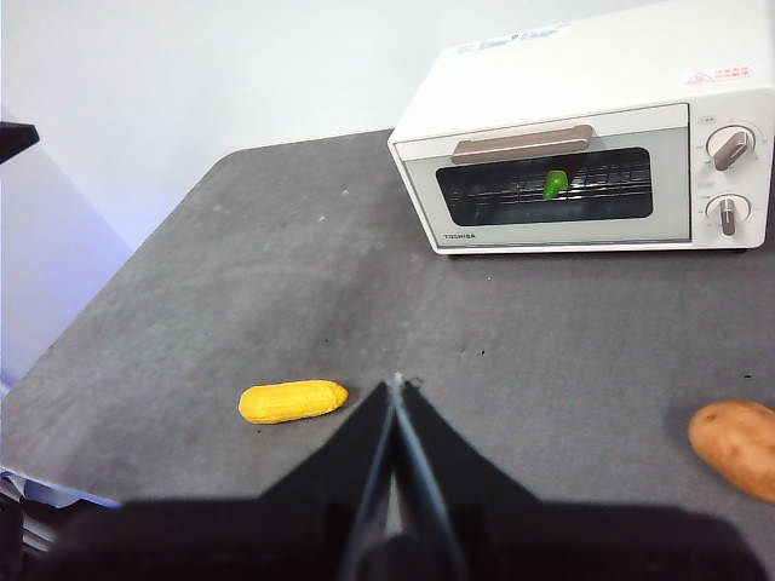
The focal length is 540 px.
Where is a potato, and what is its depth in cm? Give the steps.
Pixel: (733, 430)
Opposite edges: (732, 400), (732, 483)
Apparent span = 483 - 400 = 83 px
True span: about 6.3 cm
Distance = focal length * true span / apparent span = 540 * 6.3 / 83 = 41.0 cm
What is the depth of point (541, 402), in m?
0.540
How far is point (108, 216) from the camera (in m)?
1.595
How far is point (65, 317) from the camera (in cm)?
154.5
